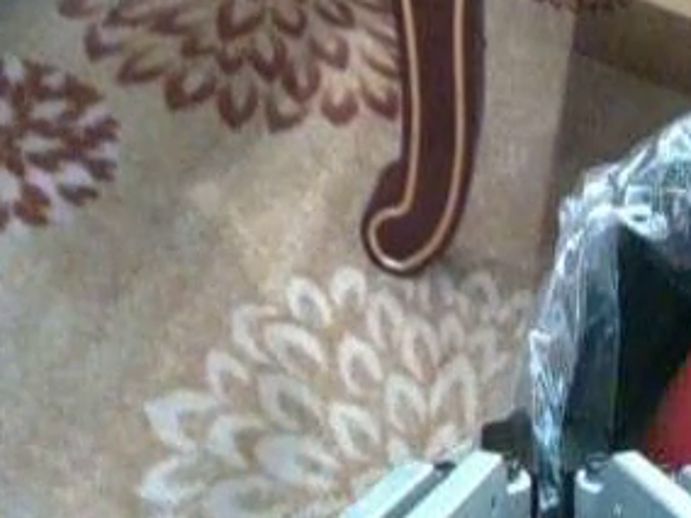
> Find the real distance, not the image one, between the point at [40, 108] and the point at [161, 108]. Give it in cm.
11.5 centimeters.
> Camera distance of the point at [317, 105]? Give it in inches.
36.7 inches.
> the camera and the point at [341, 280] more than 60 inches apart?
No.
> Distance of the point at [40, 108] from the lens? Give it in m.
0.872 meters.
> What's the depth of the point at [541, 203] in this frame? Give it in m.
0.874 meters.
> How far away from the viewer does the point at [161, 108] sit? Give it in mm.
894 millimeters.
